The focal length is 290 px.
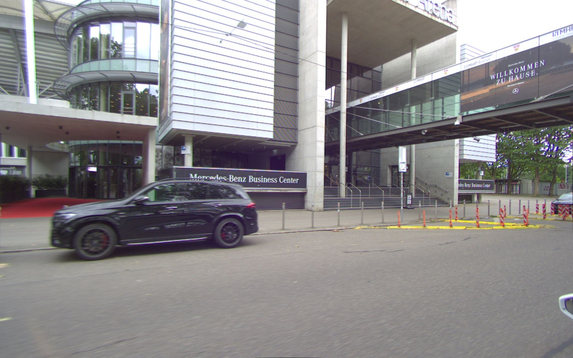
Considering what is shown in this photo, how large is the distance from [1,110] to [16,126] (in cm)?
497

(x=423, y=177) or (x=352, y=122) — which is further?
(x=423, y=177)

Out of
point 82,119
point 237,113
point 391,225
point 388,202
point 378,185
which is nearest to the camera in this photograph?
point 391,225

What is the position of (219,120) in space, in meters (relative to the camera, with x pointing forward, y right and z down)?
(16.10, -3.78, -3.20)

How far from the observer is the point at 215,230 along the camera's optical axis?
7.62 m

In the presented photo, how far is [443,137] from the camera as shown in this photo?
21.3 m

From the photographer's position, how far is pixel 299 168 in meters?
19.5

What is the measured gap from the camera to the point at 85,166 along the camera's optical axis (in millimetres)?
21724

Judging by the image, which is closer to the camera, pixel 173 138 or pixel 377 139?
pixel 173 138

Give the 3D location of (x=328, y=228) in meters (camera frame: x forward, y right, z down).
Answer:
(12.04, 1.64, 1.86)

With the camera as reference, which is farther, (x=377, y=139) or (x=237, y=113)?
(x=377, y=139)

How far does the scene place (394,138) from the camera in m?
23.5

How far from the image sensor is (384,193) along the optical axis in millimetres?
24649

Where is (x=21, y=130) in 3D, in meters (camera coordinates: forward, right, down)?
(17.05, -15.49, -2.84)

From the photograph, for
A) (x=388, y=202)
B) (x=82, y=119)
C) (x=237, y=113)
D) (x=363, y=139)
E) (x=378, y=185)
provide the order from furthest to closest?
(x=378, y=185) → (x=363, y=139) → (x=388, y=202) → (x=237, y=113) → (x=82, y=119)

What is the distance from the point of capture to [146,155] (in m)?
15.0

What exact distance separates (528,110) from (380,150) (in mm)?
18029

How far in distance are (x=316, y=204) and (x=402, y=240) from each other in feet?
32.0

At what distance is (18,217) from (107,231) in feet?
29.5

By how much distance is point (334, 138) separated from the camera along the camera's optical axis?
2428 centimetres

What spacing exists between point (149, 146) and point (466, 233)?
14479 mm

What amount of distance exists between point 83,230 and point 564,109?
1928 centimetres

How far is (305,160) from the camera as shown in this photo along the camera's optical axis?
62.1 ft
